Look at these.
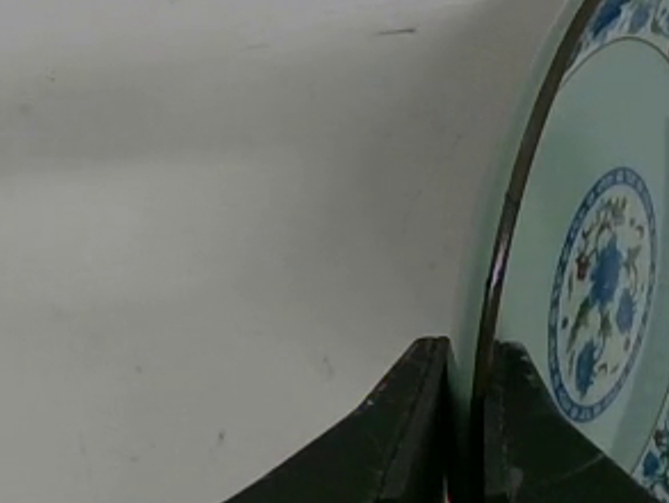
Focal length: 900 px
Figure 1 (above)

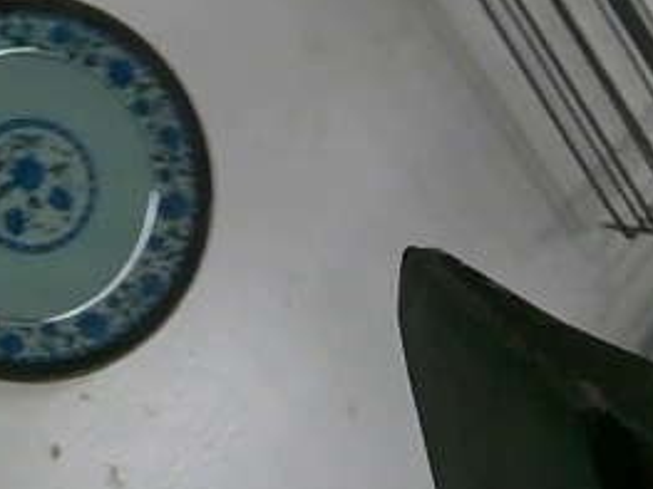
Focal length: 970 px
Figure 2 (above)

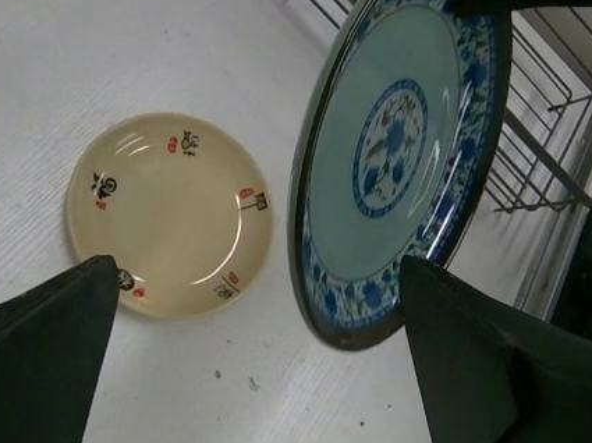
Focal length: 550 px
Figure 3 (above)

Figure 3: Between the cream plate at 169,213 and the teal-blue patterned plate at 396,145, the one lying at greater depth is the cream plate.
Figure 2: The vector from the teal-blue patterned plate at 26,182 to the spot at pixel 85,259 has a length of 3.9 cm.
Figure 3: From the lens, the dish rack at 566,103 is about 65.5 cm away.
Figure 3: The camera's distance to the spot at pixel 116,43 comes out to 41.1 cm.
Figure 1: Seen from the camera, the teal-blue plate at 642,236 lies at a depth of 17.8 cm.
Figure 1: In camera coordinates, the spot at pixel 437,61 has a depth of 22.0 cm.
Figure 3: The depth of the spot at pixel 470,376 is 10.0 cm.
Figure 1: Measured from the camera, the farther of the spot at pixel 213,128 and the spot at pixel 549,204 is the spot at pixel 213,128.
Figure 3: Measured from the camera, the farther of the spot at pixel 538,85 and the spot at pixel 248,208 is the spot at pixel 538,85.
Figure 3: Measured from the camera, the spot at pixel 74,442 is 12.1 cm away.
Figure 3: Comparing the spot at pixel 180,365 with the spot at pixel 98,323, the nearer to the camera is the spot at pixel 98,323.
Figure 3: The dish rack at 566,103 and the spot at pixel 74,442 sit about 67.8 cm from each other.
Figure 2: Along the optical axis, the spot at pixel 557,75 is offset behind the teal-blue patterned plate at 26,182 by 18.6 cm.
